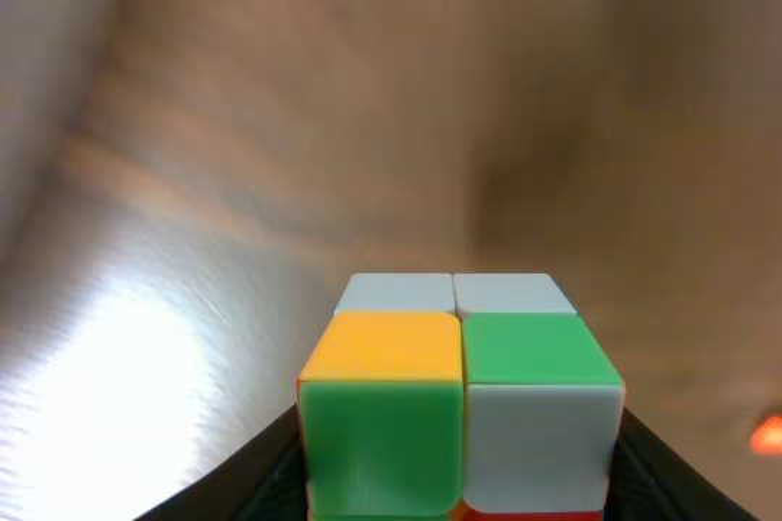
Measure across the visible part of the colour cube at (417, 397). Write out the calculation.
Real size ≈ 4.8 cm
Opposite edges: (297, 397), (623, 397)
Size in pixels = 623 − 297 = 326 px
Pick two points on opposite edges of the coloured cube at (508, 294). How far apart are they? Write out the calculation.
Real size ≈ 2.3 cm
Opposite edges: (457, 296), (561, 292)
Size in pixels = √((561 − 457)² + (296 − 292)²) = 104 px
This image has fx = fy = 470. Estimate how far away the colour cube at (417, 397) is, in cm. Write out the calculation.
Distance = focal length × real size / size in pixels = 470 × 4.8 / 326 = 6.9 cm
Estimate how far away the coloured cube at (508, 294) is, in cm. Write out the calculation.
Distance = focal length × real size / size in pixels = 470 × 2.3 / 104 = 10.4 cm
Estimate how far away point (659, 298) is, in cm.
21.5
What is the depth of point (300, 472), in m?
0.072
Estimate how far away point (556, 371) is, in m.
0.072
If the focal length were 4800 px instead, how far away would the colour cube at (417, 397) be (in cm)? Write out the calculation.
Distance = focal length × real size / size in pixels = 4800 × 4.8 / 326 = 70.7 cm
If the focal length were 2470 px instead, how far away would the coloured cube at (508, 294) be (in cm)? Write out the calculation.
Distance = focal length × real size / size in pixels = 2470 × 2.3 / 104 = 54.6 cm
